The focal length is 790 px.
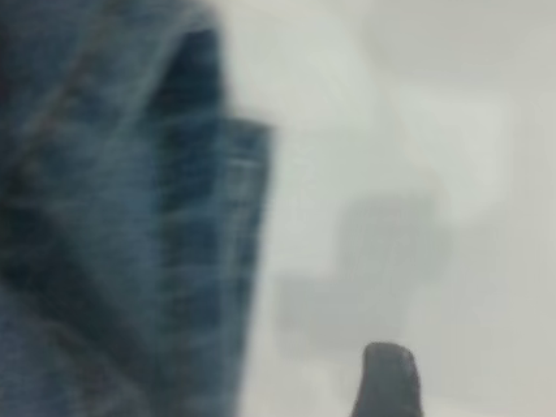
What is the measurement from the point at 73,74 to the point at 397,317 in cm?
11.3

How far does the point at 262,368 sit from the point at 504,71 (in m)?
0.110

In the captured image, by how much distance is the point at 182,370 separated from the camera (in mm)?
225

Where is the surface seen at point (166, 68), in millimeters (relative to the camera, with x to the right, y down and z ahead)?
(-31, -39, 219)

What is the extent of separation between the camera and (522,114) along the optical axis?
22.5 centimetres

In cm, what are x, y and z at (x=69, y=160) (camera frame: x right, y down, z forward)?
(-5.7, -1.3, 21.9)

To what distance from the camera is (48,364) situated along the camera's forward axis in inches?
8.44

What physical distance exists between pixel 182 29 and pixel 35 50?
0.130ft

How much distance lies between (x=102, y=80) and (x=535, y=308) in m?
0.139

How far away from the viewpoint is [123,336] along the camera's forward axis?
0.223 metres

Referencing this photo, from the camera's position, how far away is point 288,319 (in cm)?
23.0

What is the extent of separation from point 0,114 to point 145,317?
67mm

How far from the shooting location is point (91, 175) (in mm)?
219

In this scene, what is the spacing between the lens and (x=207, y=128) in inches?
8.82

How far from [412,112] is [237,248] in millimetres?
63

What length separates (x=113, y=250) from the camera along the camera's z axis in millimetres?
221

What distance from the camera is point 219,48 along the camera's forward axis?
22.3cm

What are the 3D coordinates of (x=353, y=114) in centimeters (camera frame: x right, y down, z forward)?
(2.2, -2.7, 22.5)
